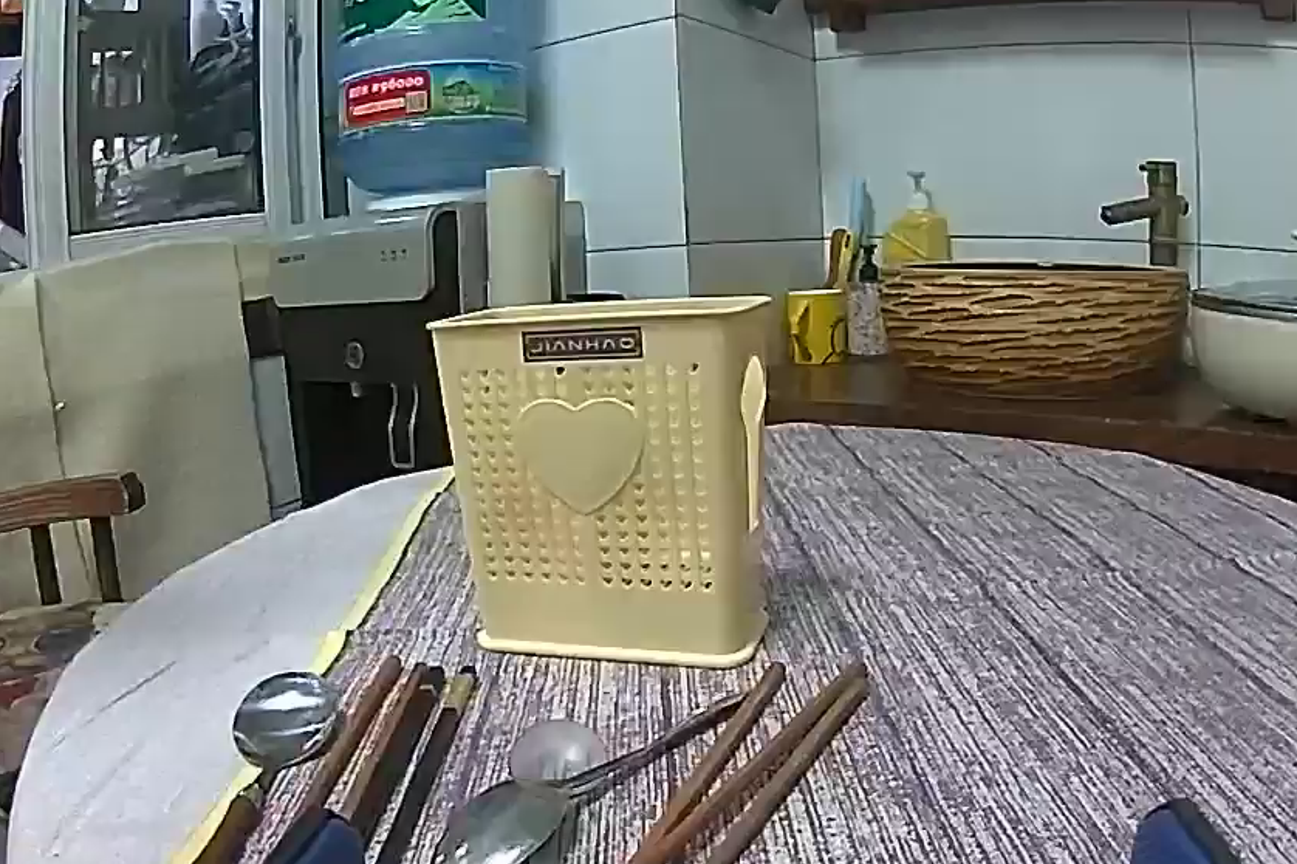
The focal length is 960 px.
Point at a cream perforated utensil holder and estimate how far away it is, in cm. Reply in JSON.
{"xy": [610, 485], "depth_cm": 39.2}
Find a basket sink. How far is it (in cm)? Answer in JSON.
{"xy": [1036, 322], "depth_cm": 93.0}
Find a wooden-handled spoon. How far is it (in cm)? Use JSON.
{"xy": [285, 720], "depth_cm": 33.7}
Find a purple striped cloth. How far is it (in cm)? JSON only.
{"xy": [1051, 779], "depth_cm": 30.9}
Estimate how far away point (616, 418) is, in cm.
38.1
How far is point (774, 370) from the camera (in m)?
1.253
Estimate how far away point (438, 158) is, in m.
1.042
